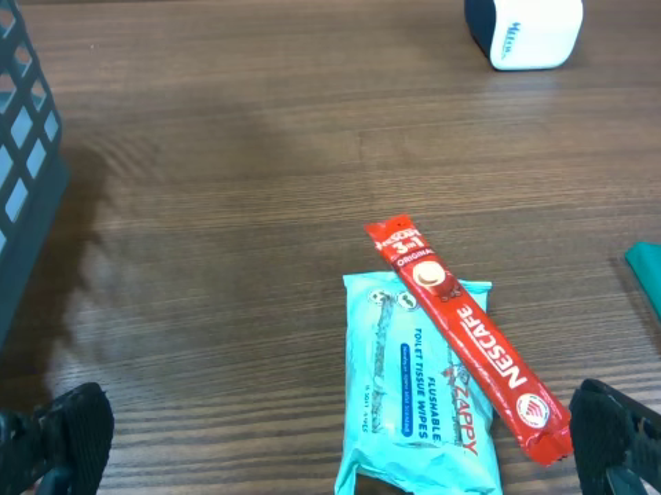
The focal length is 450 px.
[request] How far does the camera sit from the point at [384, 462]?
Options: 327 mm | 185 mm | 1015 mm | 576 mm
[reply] 185 mm
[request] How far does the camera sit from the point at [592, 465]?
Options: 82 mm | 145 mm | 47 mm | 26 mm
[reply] 82 mm
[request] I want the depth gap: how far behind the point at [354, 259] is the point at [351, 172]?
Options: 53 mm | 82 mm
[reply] 53 mm
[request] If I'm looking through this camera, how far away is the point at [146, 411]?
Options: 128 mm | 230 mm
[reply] 230 mm
